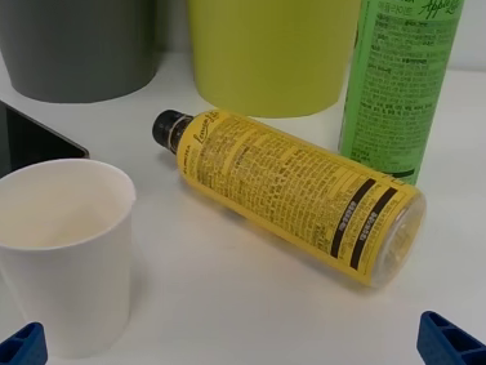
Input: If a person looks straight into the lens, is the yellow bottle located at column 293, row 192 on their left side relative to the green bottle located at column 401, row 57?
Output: no
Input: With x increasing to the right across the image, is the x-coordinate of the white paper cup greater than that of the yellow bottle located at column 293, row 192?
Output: no
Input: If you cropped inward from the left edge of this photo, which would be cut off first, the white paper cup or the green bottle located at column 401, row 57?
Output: the white paper cup
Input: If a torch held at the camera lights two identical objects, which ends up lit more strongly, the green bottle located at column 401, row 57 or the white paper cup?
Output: the white paper cup
